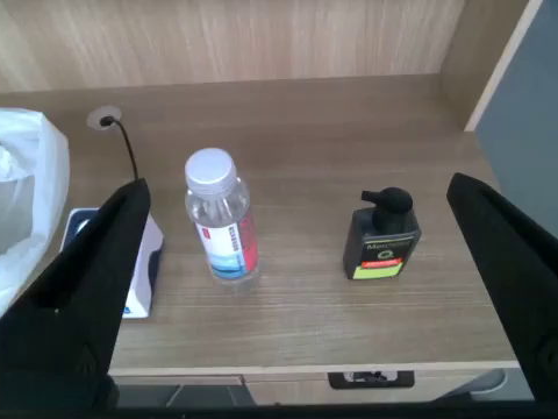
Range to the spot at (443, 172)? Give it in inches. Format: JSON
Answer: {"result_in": 22.2}
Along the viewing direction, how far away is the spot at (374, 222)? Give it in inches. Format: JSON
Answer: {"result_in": 15.0}
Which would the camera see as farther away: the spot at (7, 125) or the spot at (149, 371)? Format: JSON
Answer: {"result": "spot at (7, 125)"}
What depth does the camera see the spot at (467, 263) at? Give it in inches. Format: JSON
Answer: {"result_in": 19.3}
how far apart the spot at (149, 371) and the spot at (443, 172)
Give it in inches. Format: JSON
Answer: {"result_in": 18.7}
